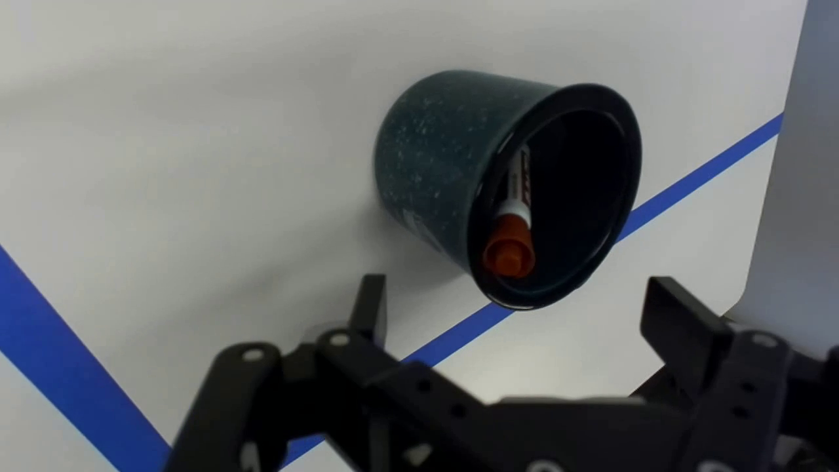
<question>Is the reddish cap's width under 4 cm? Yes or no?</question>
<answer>Yes</answer>
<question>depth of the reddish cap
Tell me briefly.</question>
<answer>Close to 18.0 cm.</answer>
